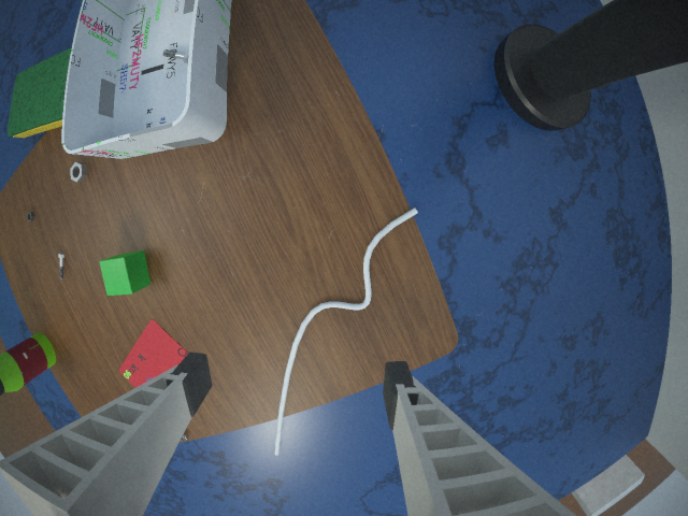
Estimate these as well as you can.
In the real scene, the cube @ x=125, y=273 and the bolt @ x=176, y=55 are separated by 17.0 cm, point to point.
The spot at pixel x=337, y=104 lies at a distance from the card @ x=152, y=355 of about 26.0 cm.
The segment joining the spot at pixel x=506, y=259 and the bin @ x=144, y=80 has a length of 32.5 cm.
